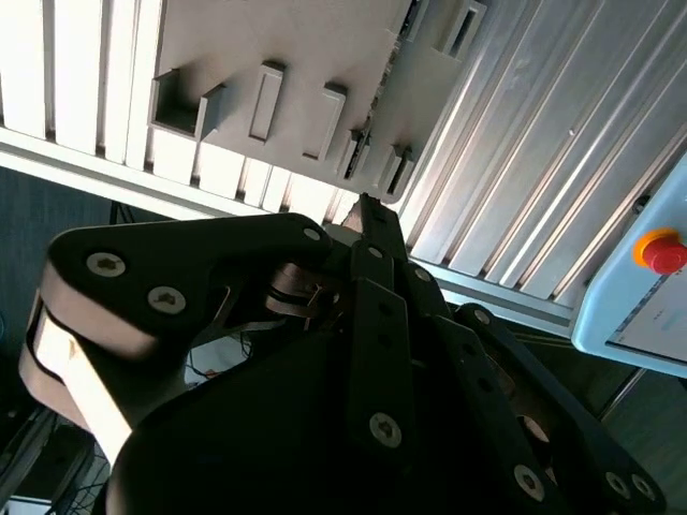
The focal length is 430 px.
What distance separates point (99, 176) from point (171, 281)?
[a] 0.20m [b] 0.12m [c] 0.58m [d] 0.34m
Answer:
d
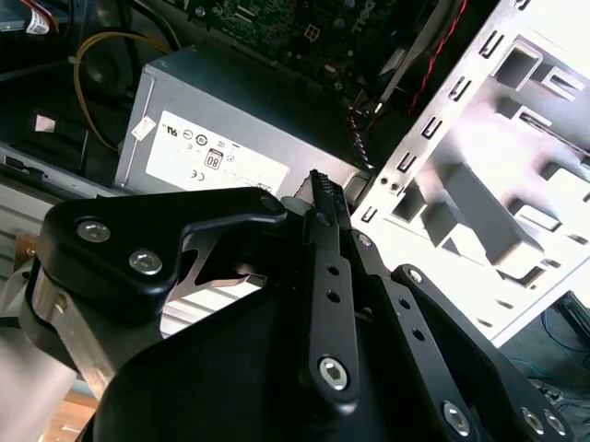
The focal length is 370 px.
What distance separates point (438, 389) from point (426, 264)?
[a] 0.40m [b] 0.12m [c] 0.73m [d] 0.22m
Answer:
a
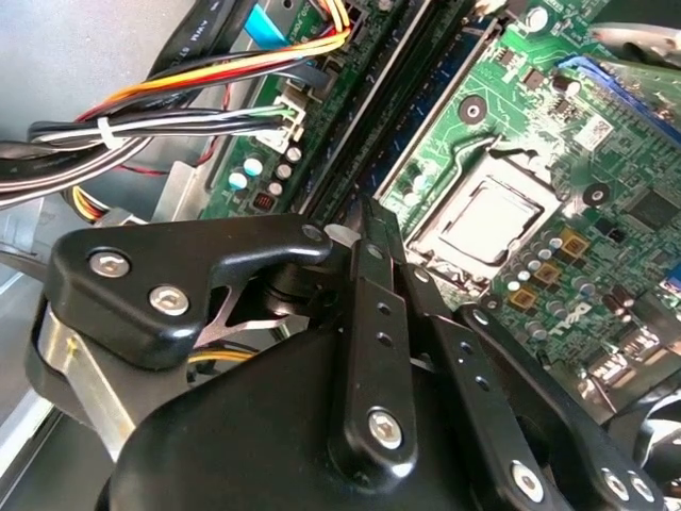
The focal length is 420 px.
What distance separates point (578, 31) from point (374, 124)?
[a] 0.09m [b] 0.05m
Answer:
a
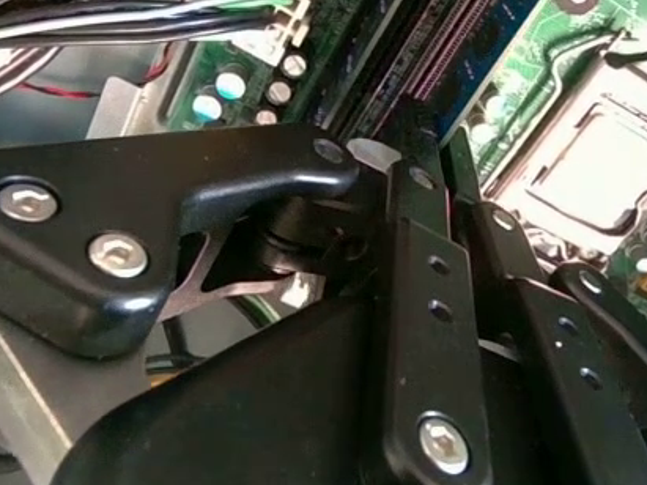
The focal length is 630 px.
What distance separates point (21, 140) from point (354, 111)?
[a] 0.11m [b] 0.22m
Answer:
a
